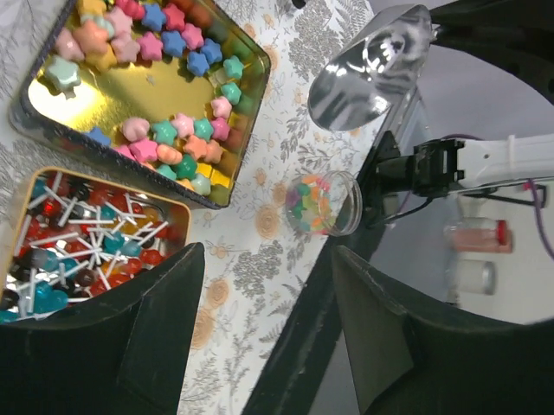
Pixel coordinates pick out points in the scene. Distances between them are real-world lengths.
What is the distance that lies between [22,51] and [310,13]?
1.268 ft

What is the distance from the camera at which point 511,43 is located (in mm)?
214

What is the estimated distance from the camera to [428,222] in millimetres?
795

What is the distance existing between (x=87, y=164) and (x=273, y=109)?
237mm

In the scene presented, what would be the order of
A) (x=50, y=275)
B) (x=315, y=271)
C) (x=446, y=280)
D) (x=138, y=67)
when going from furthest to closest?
(x=446, y=280)
(x=315, y=271)
(x=138, y=67)
(x=50, y=275)

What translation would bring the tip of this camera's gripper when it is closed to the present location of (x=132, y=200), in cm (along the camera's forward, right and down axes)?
(12.6, -11.1, -2.7)

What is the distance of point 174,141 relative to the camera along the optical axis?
0.320 meters

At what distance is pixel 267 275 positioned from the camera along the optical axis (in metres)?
0.412

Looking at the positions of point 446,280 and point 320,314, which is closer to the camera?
point 320,314

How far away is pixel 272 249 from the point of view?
16.53 inches

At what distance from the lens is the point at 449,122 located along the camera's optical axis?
2.603 ft

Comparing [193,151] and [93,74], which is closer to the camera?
[93,74]

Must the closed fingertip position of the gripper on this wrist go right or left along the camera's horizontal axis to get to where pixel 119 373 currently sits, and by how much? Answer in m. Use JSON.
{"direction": "left", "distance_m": 0.029}

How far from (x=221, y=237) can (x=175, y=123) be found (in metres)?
0.126

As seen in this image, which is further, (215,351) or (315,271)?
(315,271)

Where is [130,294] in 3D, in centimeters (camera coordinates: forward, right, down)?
(8.7, -3.6, 2.2)

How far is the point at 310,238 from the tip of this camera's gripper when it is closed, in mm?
331

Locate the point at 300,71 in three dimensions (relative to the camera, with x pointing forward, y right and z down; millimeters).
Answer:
(471, 43, -194)

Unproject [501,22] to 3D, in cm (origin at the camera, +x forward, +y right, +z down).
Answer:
(21.2, 14.6, -11.9)

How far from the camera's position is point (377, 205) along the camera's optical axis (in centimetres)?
60.9

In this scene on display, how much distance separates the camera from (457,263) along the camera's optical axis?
0.945 m

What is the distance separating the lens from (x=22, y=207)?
8.35 inches

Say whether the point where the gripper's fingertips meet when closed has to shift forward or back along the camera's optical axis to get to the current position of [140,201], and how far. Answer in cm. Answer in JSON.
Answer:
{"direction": "forward", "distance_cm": 13.1}

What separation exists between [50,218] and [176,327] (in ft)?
0.592

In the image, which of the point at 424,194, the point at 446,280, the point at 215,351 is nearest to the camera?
the point at 215,351

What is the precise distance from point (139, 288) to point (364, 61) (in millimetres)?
203

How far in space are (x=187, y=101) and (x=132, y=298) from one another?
0.938 ft
